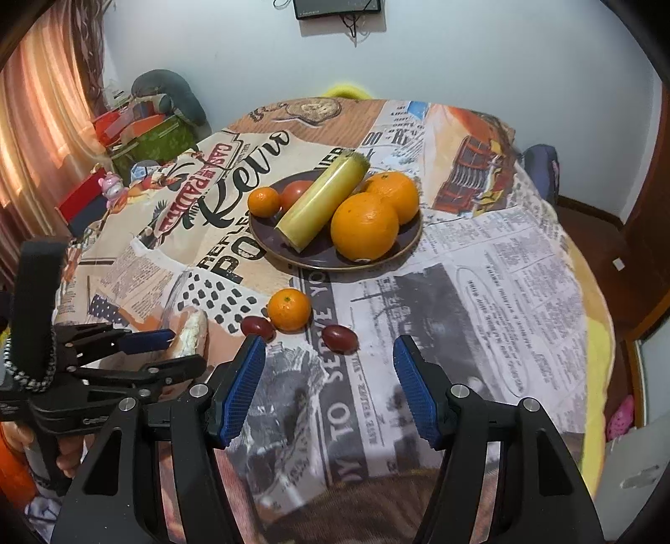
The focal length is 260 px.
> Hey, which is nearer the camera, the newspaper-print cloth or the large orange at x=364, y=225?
the newspaper-print cloth
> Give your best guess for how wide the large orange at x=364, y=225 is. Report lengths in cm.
5.8 cm
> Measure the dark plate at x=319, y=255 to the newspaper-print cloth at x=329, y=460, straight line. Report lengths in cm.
17.9 cm
